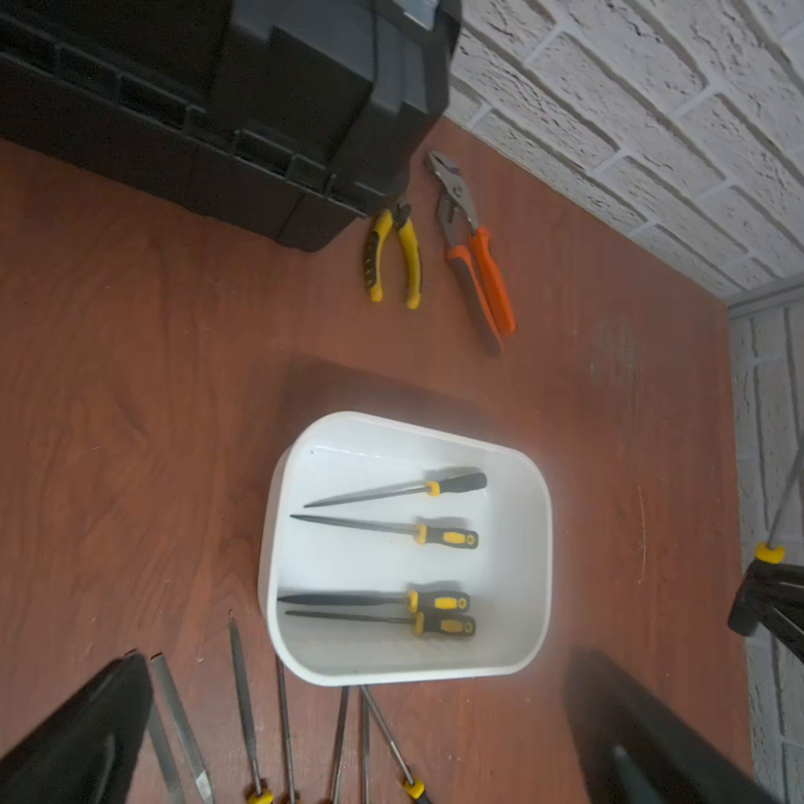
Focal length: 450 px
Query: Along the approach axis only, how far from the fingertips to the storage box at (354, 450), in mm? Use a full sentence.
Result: The approach depth from the fingertips to the storage box at (354, 450) is about 260 mm.
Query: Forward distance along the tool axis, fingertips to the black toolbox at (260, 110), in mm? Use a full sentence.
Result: Looking down the gripper's axis, the fingertips are behind the black toolbox at (260, 110) by 225 mm.
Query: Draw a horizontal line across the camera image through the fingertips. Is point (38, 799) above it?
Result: No.
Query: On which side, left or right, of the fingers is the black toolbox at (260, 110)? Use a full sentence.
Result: For alignment with the black toolbox at (260, 110), the direction of travel is left.
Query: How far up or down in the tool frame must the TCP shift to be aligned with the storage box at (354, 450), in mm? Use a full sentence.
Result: For the arm to point straight at the storage box at (354, 450), its up/down shift in the gripper's own frame is 107 mm down.
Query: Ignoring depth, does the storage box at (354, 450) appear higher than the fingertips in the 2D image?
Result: Yes.
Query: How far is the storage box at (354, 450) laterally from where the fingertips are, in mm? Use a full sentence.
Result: Taken left-right from the claw, the storage box at (354, 450) is located 5 mm left.
